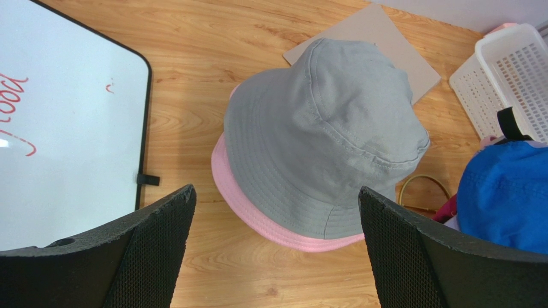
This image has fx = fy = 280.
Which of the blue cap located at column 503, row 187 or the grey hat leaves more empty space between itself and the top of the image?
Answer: The blue cap
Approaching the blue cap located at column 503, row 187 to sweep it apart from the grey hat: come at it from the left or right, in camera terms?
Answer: Left
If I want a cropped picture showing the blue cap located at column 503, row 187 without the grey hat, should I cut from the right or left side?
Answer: Left
